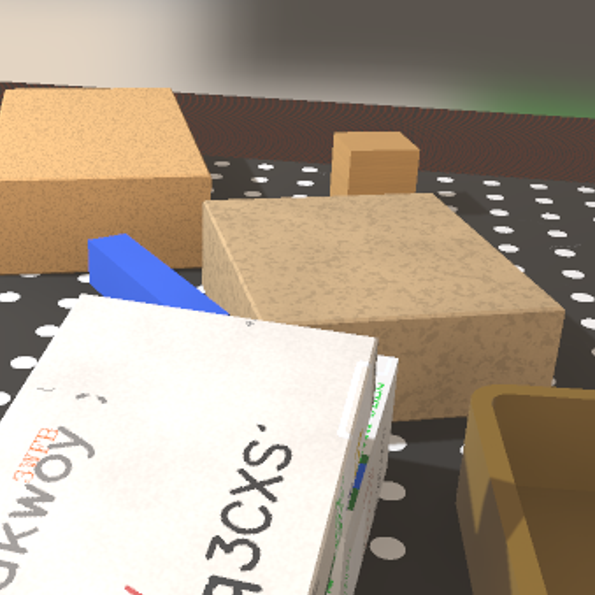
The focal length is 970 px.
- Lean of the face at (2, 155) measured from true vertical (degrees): 90
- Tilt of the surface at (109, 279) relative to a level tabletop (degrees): 90
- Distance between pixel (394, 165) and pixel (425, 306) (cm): 15.9
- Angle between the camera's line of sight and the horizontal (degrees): 24
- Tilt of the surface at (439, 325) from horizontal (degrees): 88
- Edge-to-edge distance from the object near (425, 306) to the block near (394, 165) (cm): 6.2
